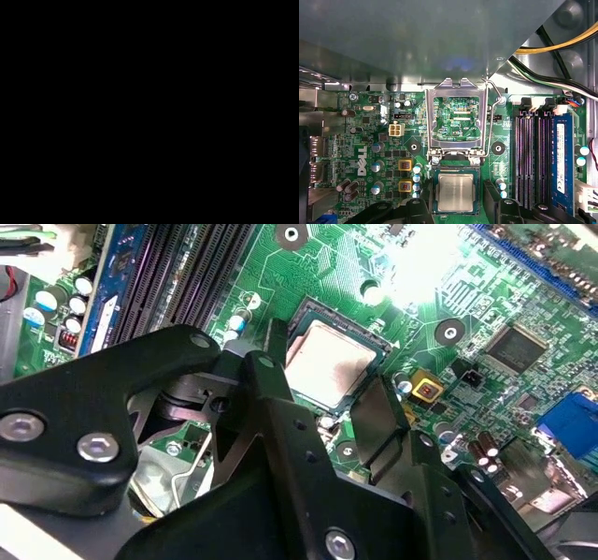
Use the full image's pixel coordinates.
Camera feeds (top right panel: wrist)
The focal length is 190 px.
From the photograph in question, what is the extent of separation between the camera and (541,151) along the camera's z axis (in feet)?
0.523

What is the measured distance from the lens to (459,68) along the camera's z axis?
12.0 cm

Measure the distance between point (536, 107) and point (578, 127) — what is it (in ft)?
0.177

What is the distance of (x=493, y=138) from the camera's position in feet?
0.546

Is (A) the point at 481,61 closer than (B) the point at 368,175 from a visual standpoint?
Yes

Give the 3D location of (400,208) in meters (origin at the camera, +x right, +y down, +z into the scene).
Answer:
(-0.027, 0.054, 0.104)

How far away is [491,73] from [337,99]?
137 millimetres

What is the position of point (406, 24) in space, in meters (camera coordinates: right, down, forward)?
(-0.015, -0.032, 0.066)

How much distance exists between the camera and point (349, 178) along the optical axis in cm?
16.4

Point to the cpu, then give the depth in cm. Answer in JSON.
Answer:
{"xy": [456, 194], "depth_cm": 15.8}

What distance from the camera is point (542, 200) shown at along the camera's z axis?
15.8 cm

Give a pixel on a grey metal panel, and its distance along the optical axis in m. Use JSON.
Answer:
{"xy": [416, 42], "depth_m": 0.082}

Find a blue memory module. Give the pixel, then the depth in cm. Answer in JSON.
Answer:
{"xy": [560, 158], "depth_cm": 14.5}

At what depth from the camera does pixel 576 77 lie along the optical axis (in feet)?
0.585

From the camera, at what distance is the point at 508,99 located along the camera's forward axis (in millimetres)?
167

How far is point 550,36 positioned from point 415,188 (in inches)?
7.53

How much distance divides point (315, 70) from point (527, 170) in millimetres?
186

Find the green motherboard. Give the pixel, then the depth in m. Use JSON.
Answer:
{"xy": [416, 136], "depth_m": 0.166}

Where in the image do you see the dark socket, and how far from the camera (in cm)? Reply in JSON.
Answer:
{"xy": [478, 191], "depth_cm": 16.1}

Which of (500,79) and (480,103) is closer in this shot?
(480,103)

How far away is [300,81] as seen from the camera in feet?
0.480

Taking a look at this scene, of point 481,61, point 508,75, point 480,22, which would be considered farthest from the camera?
point 508,75
